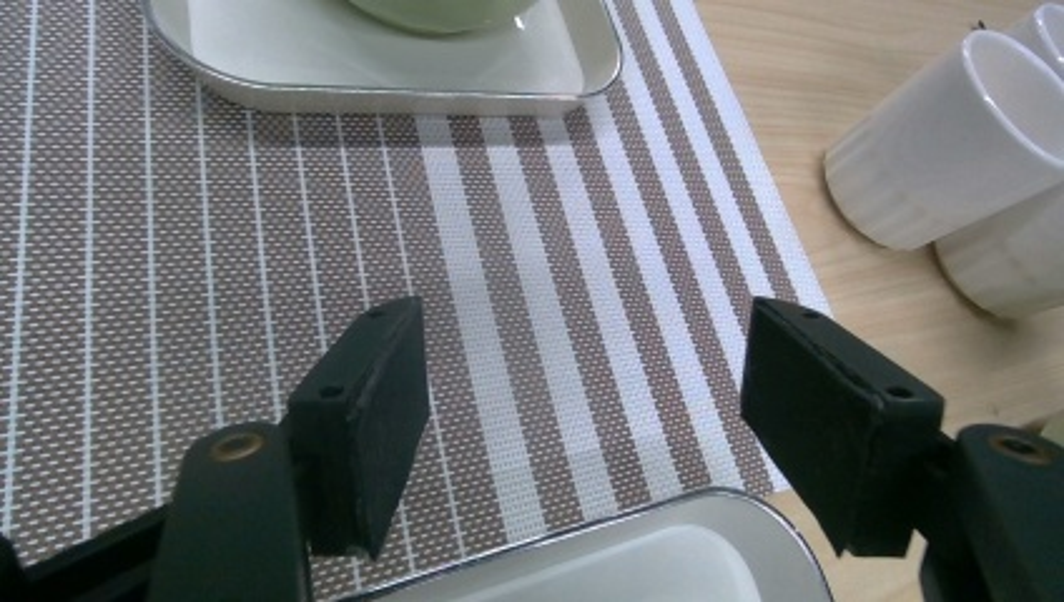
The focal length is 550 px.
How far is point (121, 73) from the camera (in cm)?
15.4
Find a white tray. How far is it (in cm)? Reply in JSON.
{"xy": [289, 56], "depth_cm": 17.3}
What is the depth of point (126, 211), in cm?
14.1
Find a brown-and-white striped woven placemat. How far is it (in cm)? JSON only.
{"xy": [212, 224], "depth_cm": 14.7}
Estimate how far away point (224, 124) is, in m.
0.159
